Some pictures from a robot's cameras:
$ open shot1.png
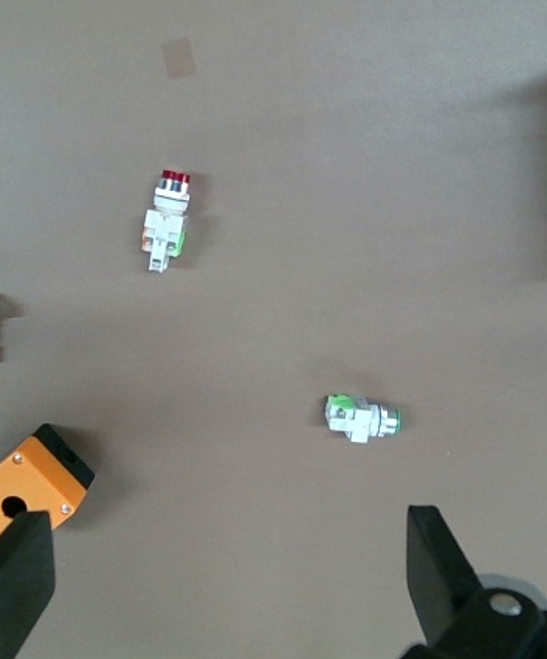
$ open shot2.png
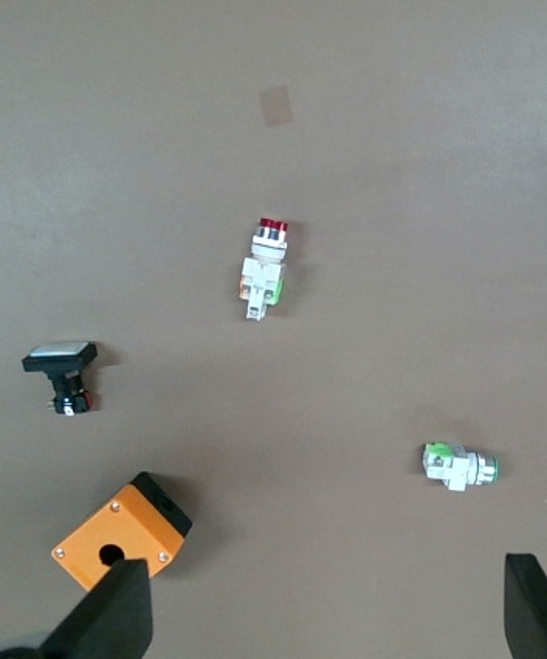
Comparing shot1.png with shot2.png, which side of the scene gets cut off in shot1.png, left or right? left
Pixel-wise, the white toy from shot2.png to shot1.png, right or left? left
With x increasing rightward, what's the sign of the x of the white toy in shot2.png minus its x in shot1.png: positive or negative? positive
